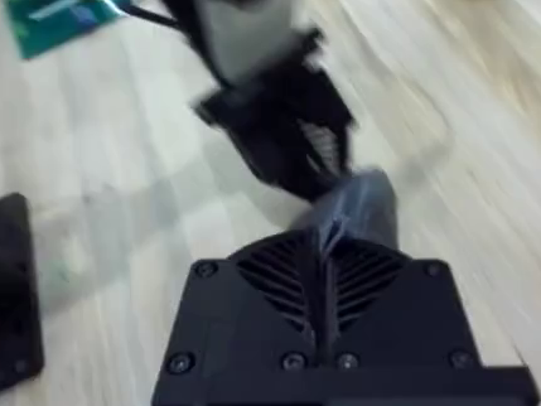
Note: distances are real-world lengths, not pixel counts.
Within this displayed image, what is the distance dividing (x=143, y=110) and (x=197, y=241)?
0.194 m

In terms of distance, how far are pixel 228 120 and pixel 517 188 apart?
0.287 meters

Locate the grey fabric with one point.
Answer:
[352,211]

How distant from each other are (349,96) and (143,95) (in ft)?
0.822

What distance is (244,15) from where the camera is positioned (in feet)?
0.888

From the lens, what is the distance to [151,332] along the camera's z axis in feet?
1.412

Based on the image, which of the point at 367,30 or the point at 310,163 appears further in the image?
the point at 367,30

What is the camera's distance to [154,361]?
41.7cm

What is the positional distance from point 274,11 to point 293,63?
0.042 m

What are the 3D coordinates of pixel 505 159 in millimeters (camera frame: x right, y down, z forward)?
(232, -43, 436)

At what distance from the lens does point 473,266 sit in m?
0.394

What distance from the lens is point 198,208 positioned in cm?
48.3

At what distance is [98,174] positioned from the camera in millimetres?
530

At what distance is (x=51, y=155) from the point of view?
1.828 feet

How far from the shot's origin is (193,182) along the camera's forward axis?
0.500 m

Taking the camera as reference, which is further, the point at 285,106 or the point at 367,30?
the point at 367,30

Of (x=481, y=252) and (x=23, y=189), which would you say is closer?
(x=481, y=252)

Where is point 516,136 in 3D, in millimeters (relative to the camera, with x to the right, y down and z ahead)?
(249, -67, 444)
